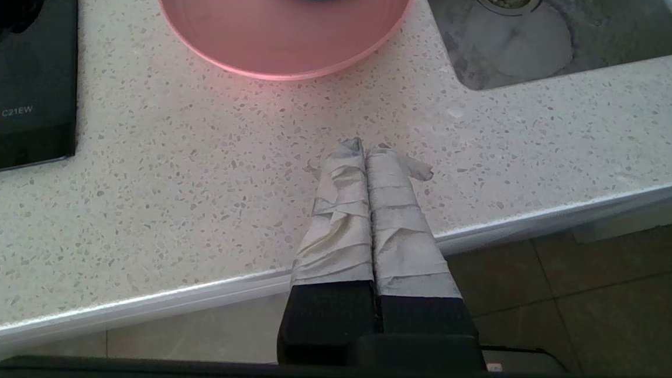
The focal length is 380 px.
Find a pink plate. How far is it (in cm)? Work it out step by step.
Position in the image: (273, 36)
Opposite edges: (166, 18), (404, 18)
Span in pixels = 404 - 166 = 238 px
True span ≈ 16.4 cm
Depth = focal length × true span / span in pixels = 380 × 16.4 / 238 = 26.2 cm
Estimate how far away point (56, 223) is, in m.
0.253
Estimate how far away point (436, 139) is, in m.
0.271
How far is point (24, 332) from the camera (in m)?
0.246
